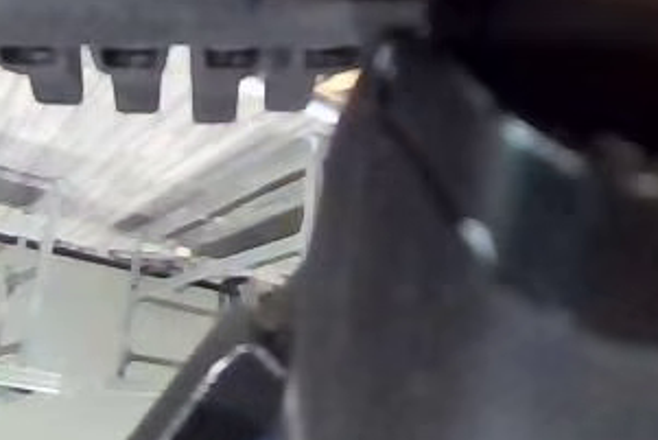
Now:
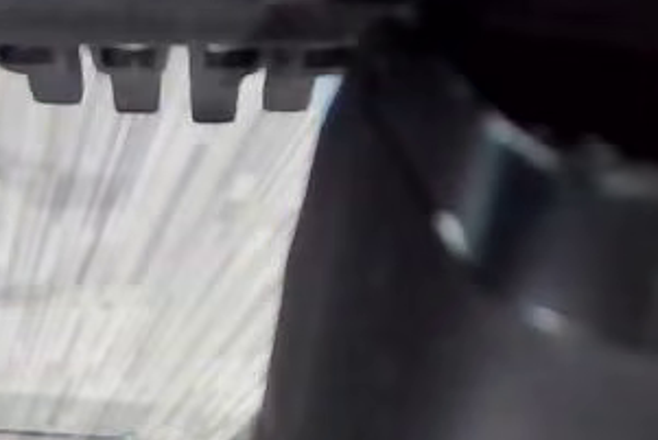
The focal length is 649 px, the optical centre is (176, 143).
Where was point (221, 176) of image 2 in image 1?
out of view
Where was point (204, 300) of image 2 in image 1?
hidden
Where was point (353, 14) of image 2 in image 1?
on the gripper
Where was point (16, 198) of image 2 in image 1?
out of view
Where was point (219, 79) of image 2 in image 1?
on the gripper
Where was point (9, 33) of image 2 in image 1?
on the gripper
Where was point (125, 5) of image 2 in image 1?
on the gripper
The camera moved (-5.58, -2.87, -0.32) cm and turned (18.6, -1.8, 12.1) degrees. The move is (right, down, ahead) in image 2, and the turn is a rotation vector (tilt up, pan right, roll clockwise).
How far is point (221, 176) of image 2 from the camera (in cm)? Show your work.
Match in image 1: out of view, so can't triangulate
Depth by eye ≈ 104.1 cm
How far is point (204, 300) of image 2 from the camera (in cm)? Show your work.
Match in image 1: hidden, so can't triangulate
Depth by eye ≈ 132.2 cm
